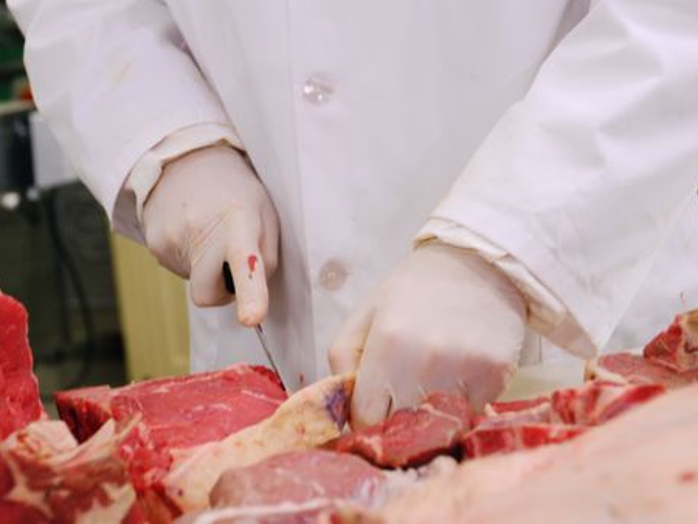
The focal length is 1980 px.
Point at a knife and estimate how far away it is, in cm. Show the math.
Position in the image: (256, 327)
Edges: (222, 262), (289, 393)
Size in pixels = √((289 − 222)² + (393 − 262)²) = 147 px
Physical size ≈ 12.0 cm
Distance = focal length × physical size ÷ size in pixels = 1980 × 12.0 ÷ 147 = 161.6 cm
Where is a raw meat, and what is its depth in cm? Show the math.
Position in the image: (179, 405)
Edges: (58, 411), (284, 396)
Size in pixels = √((284 − 58)² + (411 − 396)²) = 226 px
Physical size ≈ 15.3 cm
Distance = focal length × physical size ÷ size in pixels = 1980 × 15.3 ÷ 226 = 134.0 cm
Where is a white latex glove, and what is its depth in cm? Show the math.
Position in the image: (431, 334)
Edges: (335, 372), (514, 287)
Size in pixels = √((514 − 335)² + (372 − 287)²) = 198 px
Physical size ≈ 13.9 cm
Distance = focal length × physical size ÷ size in pixels = 1980 × 13.9 ÷ 198 = 139.0 cm
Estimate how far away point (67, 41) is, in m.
1.81
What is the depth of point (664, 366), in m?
1.34
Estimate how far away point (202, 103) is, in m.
1.75
